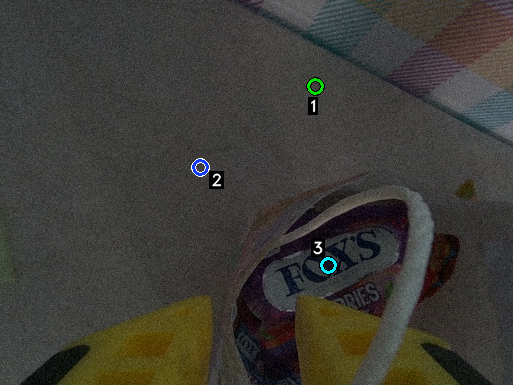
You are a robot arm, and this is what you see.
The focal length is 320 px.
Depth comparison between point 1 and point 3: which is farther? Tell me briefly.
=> Point 1.
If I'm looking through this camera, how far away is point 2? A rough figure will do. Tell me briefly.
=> Somewhere near 16 inches.
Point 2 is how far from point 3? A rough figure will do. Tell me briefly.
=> Close to 10 inches.
